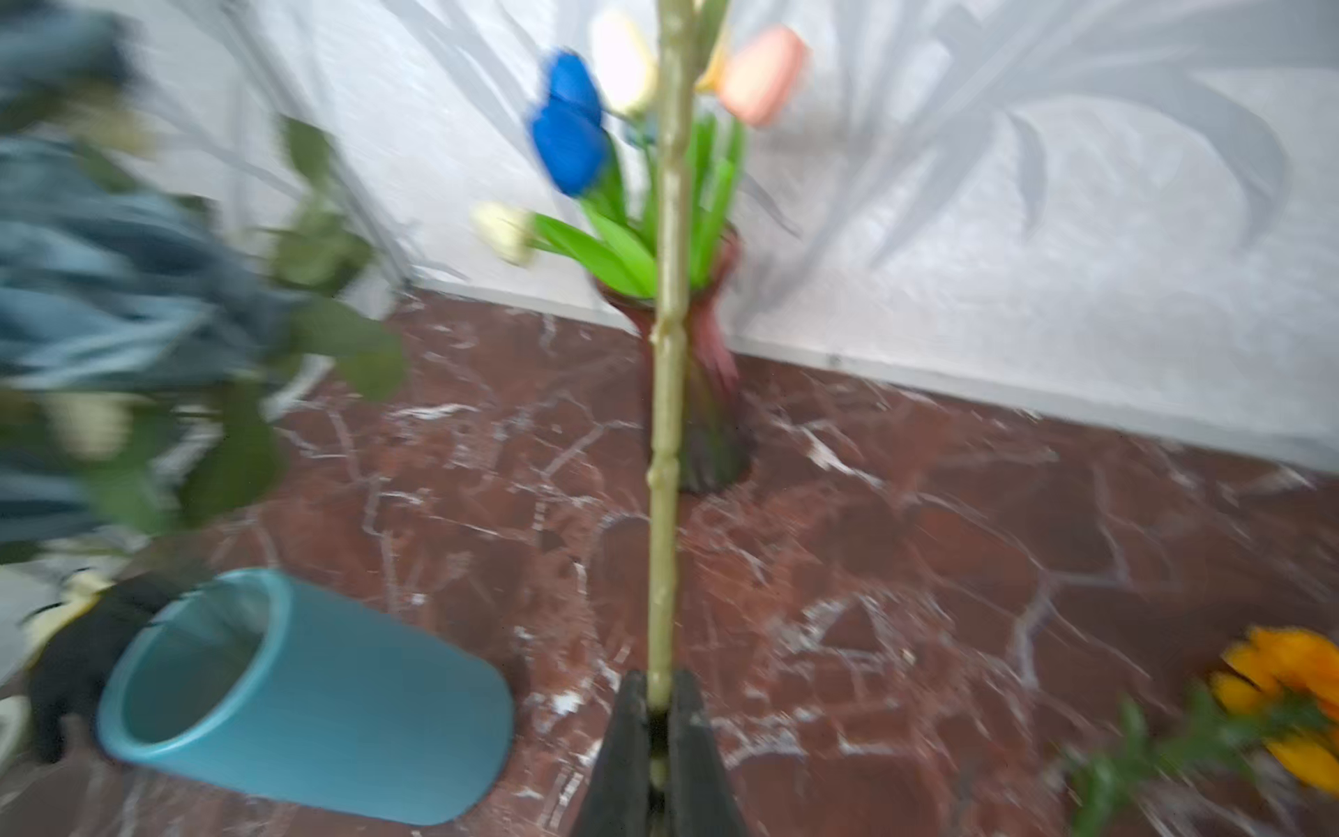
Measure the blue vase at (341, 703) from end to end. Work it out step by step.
True span ≈ 22.3 cm
Opposite edges: (130, 646), (509, 750)
Span in pixels = √((509 - 130)² + (750 - 646)²) = 393 px
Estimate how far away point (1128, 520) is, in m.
0.361
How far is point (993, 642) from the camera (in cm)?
33.1
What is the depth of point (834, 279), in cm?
47.7
